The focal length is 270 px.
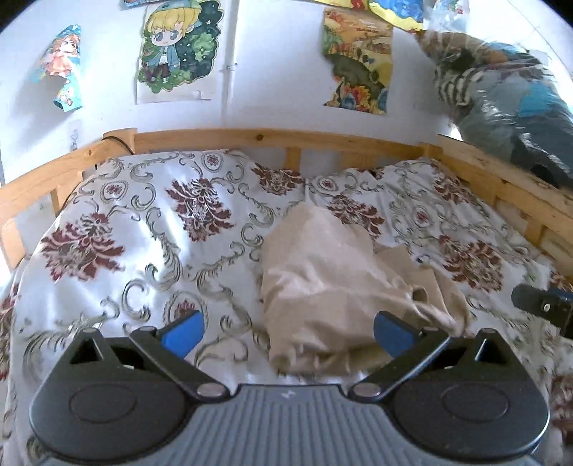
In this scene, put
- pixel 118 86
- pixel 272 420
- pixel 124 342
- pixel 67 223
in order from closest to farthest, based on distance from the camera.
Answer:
pixel 272 420
pixel 124 342
pixel 67 223
pixel 118 86

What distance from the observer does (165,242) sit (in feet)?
1.390

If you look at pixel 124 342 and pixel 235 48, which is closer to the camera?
pixel 124 342

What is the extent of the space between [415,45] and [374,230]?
29.78 inches

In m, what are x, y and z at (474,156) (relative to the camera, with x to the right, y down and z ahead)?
(0.603, -0.299, 0.674)

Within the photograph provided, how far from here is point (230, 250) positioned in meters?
0.490

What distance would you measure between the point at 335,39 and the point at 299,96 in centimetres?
24.3

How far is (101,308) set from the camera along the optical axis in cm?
24.8

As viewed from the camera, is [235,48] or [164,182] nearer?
[164,182]

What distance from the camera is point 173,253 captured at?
41.7 cm

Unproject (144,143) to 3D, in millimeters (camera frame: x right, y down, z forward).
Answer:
(-420, -306, 649)

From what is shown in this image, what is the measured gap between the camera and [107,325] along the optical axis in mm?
235

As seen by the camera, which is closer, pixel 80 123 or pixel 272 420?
pixel 272 420

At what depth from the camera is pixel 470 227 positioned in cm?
58.0

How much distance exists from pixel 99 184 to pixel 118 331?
0.364 metres

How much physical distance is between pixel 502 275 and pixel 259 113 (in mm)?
780

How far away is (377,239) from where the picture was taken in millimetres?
592

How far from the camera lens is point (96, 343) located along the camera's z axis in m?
0.069

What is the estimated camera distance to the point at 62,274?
238 millimetres

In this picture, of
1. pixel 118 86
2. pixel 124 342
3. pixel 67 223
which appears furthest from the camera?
pixel 118 86

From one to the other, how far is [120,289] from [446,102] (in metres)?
0.974

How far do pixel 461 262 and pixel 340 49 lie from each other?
0.727 meters

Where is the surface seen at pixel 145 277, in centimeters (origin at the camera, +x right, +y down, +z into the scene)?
(-20.9, 4.2, 34.5)
